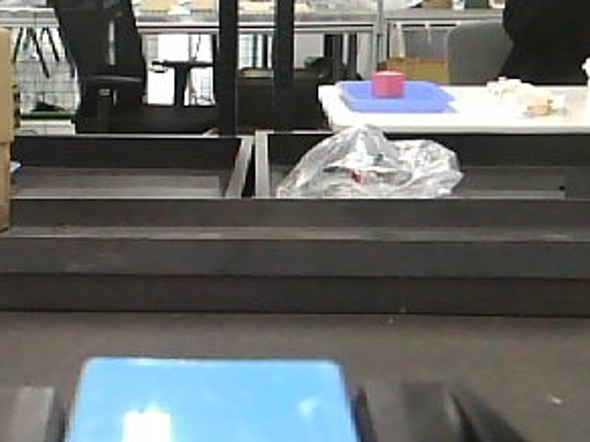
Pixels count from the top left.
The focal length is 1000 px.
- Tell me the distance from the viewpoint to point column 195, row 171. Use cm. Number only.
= 175.7
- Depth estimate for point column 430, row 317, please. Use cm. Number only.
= 95.6
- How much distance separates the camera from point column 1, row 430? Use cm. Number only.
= 9.6
